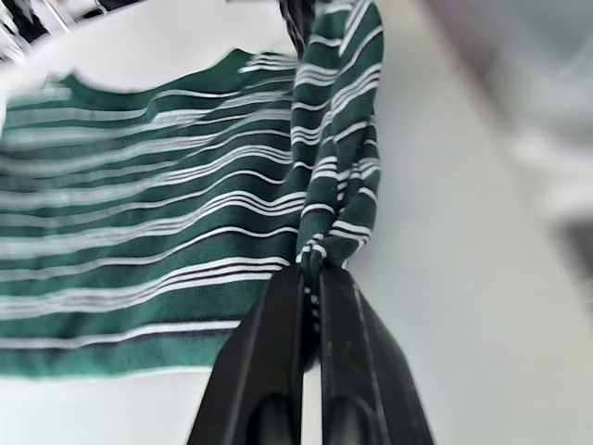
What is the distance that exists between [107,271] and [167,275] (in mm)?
47

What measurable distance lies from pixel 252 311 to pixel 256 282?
0.044 m

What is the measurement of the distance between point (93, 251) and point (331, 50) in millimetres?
179

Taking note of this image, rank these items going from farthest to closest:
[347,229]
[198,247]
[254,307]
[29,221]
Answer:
1. [29,221]
2. [198,247]
3. [347,229]
4. [254,307]

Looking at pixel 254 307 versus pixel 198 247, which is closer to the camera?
pixel 254 307

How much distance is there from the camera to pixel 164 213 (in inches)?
6.40

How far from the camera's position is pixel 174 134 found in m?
0.202

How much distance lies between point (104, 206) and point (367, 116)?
175 mm

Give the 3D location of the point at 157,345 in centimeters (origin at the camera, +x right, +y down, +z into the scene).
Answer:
(-6.1, 4.3, 11.8)

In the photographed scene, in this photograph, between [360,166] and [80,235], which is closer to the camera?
[360,166]

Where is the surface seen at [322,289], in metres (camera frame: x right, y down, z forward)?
(0.005, 0.012, 0.072)

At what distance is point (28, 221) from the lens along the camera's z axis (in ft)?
0.643

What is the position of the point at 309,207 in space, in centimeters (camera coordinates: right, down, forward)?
(0.3, -1.3, 10.4)

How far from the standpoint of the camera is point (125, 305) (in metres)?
0.140

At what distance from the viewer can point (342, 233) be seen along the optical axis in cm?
9.3

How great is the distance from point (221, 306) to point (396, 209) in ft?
0.326

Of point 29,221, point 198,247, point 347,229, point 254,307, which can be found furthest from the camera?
point 29,221

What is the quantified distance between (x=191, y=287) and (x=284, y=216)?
52mm

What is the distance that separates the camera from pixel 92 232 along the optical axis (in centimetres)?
17.5

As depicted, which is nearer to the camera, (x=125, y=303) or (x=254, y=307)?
(x=254, y=307)

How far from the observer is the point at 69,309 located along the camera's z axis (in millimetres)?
151

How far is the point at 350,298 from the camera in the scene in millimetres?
68

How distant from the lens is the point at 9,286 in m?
0.169
